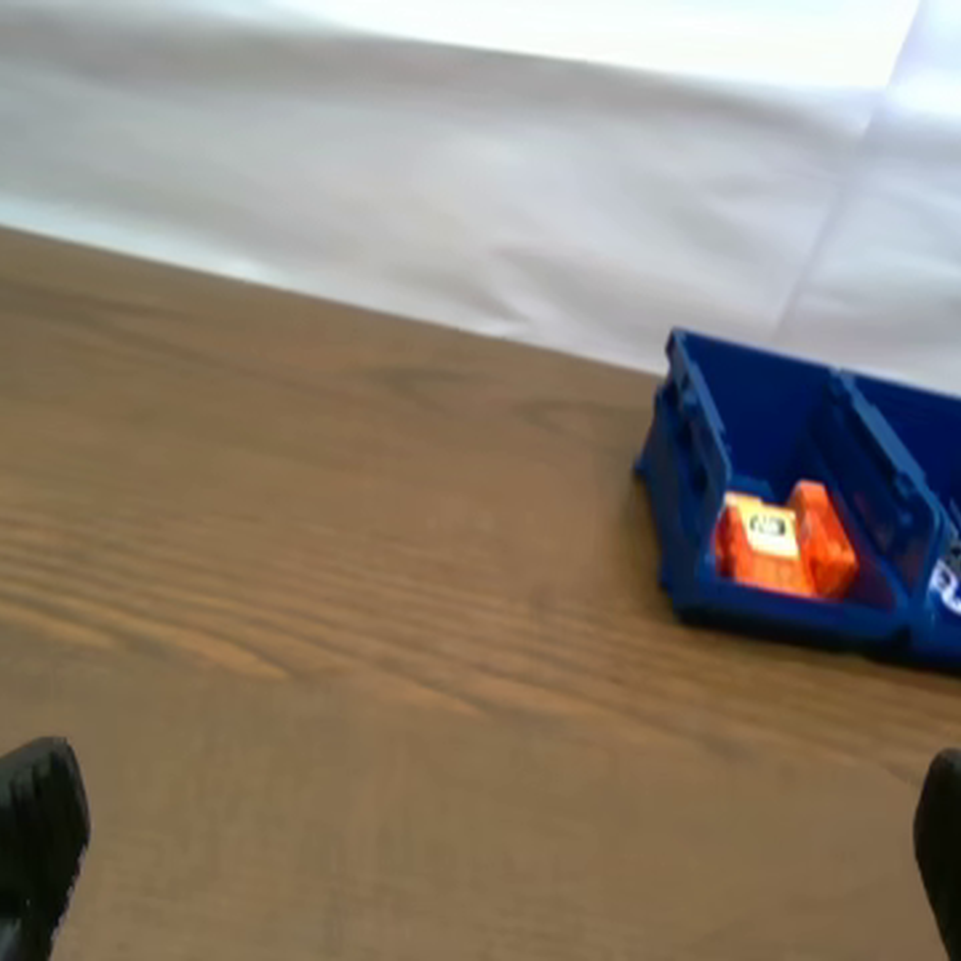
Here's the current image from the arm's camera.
- how much do we shift the wrist sideways to center the fingers on the tray at 703,465
- Taken left-right from the claw, the tray at 703,465 is located 3.2 in to the right.
- How far in front of the end effector tip, along its axis, is the tray at 703,465?
- The forward distance from the fingertips along the approach axis to the tray at 703,465 is 11.3 in.
